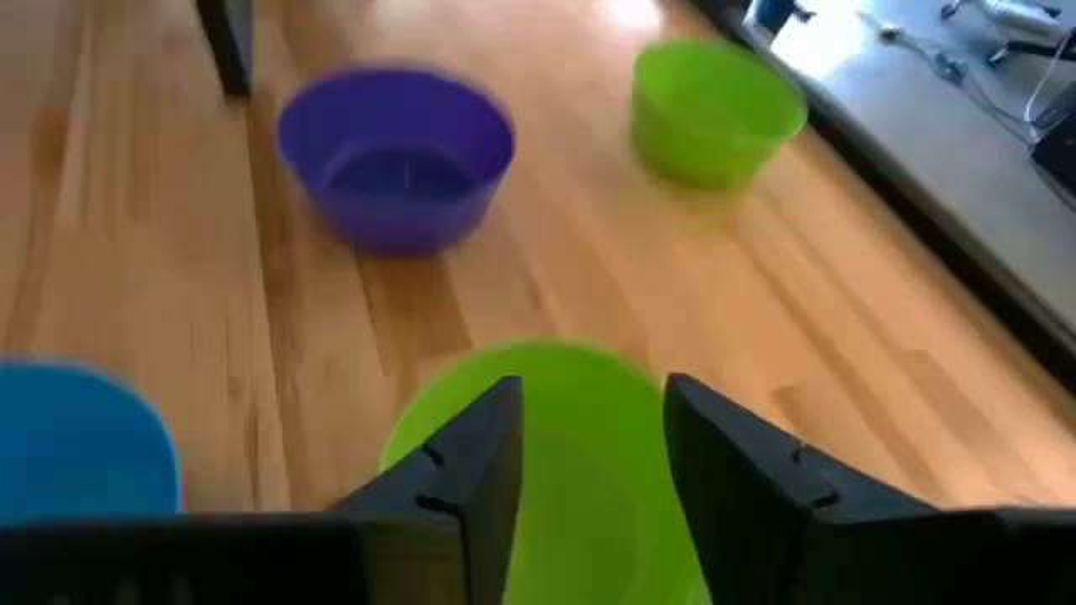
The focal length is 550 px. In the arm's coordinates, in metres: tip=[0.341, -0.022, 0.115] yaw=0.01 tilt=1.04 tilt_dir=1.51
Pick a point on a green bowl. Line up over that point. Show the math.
Green bowl: pixel (555, 439)
Spot straight below the gripper: (533, 557)
Gap right in the picture ≈ 0.008 m
Gap up in the picture ≈ 0.048 m
Picture right, in the arm's axes = (cos(yaw), sin(yaw)) = (cos(0.01), sin(0.01)) = (1.000, 0.010)
Picture up, in the arm's axes = (-sin(yaw), cos(yaw)) = (-0.010, 1.000)
Move = gap right * picture right + gap up * picture up = 0.008 * (1.000, 0.010) + 0.048 * (-0.010, 1.000) = (0.008, 0.048) m
Goal = tip + move = (0.341, -0.022) + (0.008, 0.048) = (0.349, 0.026) m
Distance to move = sqrt(0.008^2 + 0.048^2) = 0.049 m
Lined up to begin with (within 0.02 m)? 0.049 >= 0.02, so no
